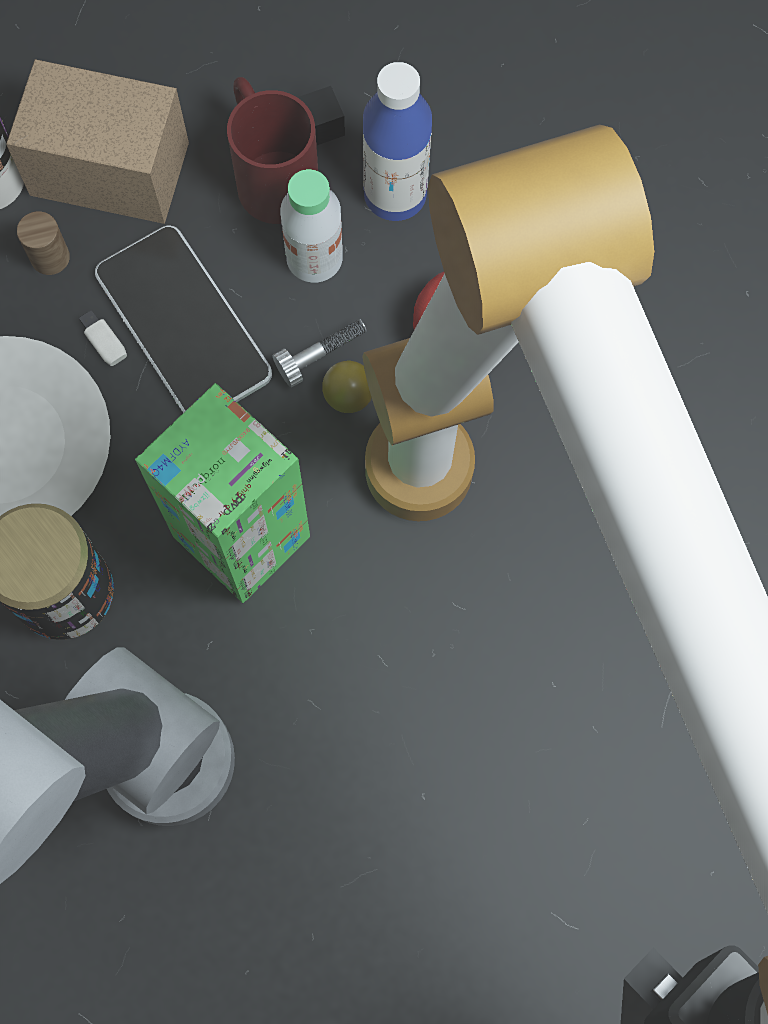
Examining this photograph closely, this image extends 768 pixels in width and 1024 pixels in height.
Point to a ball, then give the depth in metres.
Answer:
(346,387), 1.089 metres

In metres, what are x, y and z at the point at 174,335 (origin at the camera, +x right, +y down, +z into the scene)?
(-0.163, -0.137, 1.132)

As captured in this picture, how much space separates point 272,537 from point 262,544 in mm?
11

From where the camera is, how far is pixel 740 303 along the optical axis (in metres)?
1.152

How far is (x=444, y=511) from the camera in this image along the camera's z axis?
1.086 metres

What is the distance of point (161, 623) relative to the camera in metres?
1.076

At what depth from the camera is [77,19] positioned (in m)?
1.221

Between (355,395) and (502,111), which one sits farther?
(502,111)

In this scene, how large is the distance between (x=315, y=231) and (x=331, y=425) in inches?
5.83

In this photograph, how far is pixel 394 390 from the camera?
2.961ft

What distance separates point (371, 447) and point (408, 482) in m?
0.040

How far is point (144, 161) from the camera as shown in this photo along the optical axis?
3.586ft

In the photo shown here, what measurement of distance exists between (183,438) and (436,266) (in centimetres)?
32.9

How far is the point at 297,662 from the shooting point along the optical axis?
1.069m

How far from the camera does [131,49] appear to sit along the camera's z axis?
3.980 feet

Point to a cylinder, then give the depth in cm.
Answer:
(43, 243), 111.0 cm

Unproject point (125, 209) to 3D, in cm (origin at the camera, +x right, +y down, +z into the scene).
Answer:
(-20.6, -24.1, 115.8)

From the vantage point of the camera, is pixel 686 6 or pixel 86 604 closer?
pixel 86 604

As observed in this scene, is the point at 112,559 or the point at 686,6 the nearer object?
the point at 112,559
